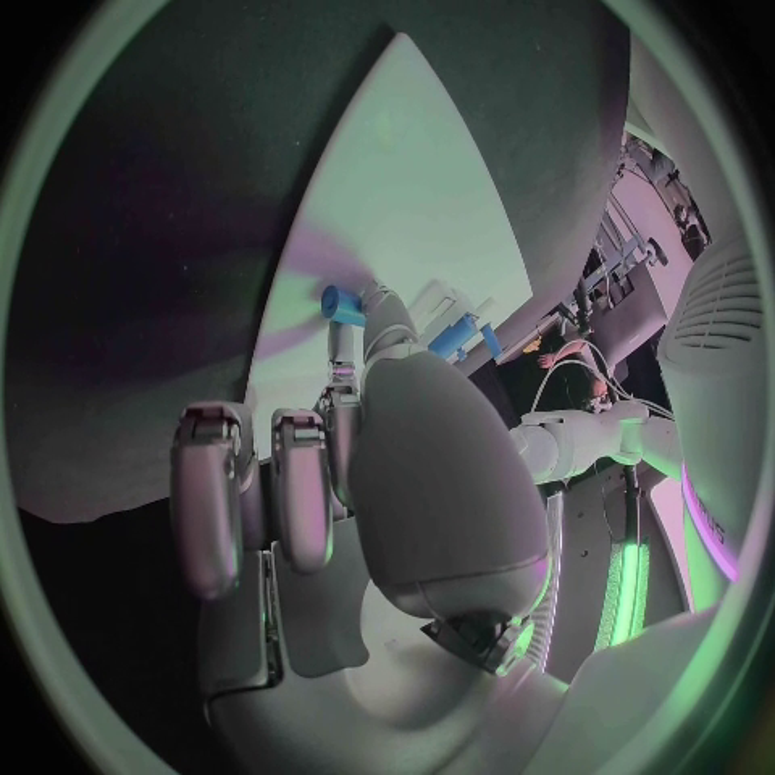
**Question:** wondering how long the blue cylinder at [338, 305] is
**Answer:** ~0.021 metres

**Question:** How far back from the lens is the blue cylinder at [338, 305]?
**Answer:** ~0.107 metres

